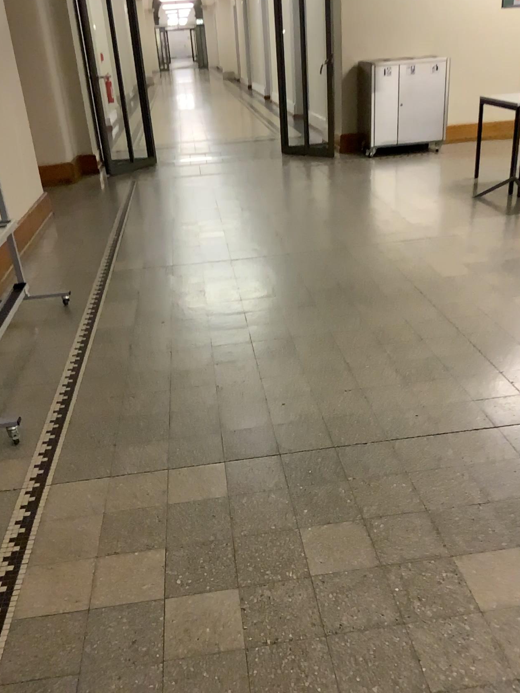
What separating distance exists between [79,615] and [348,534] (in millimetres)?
782

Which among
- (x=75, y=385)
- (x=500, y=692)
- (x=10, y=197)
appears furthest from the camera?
(x=10, y=197)

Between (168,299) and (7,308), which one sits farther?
(168,299)

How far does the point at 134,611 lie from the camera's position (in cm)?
173

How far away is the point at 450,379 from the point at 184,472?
3.88 feet

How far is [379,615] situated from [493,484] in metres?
0.66

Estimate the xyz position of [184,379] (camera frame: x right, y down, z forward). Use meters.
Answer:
(-0.34, 0.15, 2.93)

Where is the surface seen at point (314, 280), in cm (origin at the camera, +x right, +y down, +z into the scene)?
(33, -40, 396)

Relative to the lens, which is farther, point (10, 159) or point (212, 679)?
point (10, 159)

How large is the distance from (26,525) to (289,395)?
1139 mm

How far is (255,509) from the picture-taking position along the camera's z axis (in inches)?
82.4

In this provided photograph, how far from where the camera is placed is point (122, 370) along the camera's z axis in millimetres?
3063

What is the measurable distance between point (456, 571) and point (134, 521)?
98cm

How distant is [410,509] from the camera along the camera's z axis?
2018 millimetres

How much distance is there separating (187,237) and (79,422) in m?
2.56

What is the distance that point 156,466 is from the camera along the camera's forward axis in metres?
2.35

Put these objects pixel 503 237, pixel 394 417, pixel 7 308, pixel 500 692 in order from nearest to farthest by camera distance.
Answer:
pixel 500 692
pixel 394 417
pixel 7 308
pixel 503 237

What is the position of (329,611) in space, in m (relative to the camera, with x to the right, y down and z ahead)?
(0.18, 0.68, 1.69)

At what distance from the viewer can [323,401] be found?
2.67 meters

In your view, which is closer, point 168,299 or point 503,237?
point 168,299

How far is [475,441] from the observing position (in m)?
2.32

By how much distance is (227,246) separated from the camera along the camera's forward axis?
4679 millimetres

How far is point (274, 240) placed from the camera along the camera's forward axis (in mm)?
4744
